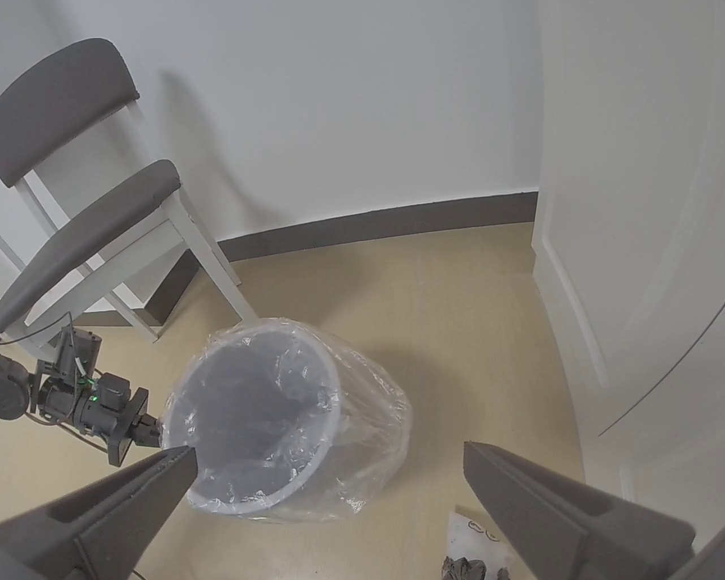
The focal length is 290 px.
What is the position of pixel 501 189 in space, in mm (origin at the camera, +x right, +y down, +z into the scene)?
(362, -259, 713)

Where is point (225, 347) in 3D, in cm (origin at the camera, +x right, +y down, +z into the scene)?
(-18.1, 7.6, 35.8)

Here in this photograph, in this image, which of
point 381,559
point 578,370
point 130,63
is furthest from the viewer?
point 130,63

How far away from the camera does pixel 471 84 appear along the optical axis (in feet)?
1.80

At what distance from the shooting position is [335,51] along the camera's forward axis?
523 mm

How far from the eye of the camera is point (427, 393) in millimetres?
508

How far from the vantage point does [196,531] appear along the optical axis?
381 millimetres

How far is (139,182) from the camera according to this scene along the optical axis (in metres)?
0.40

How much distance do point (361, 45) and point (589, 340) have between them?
667 mm

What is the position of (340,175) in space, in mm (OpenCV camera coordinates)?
(-51, -297, 736)

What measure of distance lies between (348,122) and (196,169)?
0.46 m

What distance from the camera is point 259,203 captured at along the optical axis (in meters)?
0.81

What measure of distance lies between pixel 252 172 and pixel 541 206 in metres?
0.69

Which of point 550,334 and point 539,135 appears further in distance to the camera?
point 539,135

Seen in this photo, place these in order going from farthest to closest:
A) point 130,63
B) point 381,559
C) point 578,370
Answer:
1. point 130,63
2. point 578,370
3. point 381,559

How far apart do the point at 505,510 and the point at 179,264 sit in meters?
1.11

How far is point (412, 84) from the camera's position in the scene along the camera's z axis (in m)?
0.56

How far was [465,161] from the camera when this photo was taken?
0.68 m

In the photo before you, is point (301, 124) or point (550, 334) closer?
point (550, 334)

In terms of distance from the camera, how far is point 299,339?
1.096 ft

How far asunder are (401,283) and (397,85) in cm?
45.1

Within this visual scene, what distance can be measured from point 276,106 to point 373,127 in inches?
9.23
